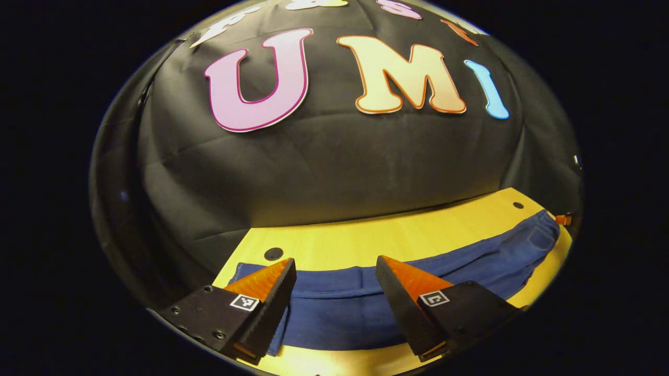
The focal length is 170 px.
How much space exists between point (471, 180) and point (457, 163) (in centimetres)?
12.1

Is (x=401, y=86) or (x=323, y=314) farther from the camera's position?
(x=401, y=86)

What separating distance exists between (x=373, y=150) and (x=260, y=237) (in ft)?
1.412

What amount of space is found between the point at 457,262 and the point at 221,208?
0.665 meters

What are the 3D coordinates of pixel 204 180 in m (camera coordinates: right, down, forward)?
(-0.394, -0.038, 0.396)

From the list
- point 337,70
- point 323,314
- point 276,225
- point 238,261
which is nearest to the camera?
point 323,314

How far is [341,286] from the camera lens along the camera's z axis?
0.274 meters

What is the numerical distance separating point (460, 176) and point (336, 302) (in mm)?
533

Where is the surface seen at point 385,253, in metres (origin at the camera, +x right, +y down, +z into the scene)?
(0.118, 0.160, 0.351)

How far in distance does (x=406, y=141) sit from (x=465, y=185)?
306 mm

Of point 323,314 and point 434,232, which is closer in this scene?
point 323,314

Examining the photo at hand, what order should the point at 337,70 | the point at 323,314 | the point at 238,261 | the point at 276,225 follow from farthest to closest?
the point at 276,225 > the point at 238,261 > the point at 337,70 > the point at 323,314

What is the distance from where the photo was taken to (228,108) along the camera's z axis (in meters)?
0.300

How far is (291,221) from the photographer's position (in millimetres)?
485

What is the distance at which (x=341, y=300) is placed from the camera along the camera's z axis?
0.241m

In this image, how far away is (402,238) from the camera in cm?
38.5

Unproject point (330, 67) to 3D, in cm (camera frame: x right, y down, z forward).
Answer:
(-0.9, -31.3, 27.1)

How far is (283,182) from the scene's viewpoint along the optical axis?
0.411 metres

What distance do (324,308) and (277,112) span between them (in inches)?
17.94

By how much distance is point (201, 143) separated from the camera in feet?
1.112

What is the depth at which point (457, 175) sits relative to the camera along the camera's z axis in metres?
0.430

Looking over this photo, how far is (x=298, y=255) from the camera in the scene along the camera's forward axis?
0.384 m

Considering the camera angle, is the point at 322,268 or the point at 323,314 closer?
the point at 323,314
